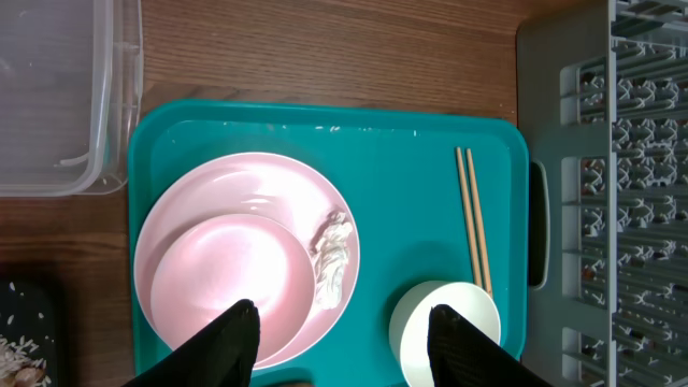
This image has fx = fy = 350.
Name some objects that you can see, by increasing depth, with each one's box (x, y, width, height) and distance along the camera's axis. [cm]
black container: [0, 280, 68, 107], 25.6 cm
clear plastic container: [0, 0, 143, 197], 26.0 cm
pink plate: [150, 214, 165, 148], 29.8 cm
pink plate: [133, 153, 227, 216], 31.1 cm
white cup: [389, 281, 112, 106], 32.2 cm
gray dish rack: [517, 0, 171, 387], 33.9 cm
teal tray: [129, 100, 400, 287], 36.3 cm
wooden chopstick: [456, 147, 27, 141], 39.3 cm
wooden chopstick: [467, 148, 26, 150], 39.9 cm

